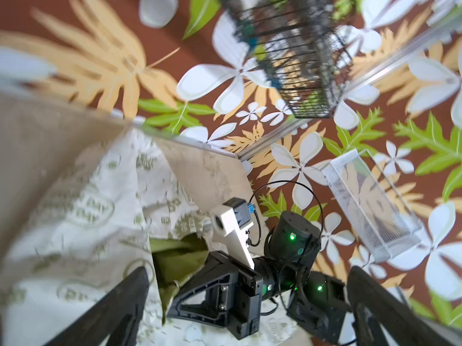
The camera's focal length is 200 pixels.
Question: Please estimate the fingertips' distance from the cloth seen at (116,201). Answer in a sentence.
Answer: I'd put it at 9.0 inches.

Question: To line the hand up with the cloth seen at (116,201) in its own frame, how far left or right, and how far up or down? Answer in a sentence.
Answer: It's 6.5 inches to the left and 2.5 inches down in the gripper's frame.

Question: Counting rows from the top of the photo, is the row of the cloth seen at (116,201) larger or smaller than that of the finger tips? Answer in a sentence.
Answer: The row number is smaller for the cloth seen at (116,201).

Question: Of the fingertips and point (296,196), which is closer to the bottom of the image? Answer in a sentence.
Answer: The fingertips are nearer the bottom of the image than point (296,196).

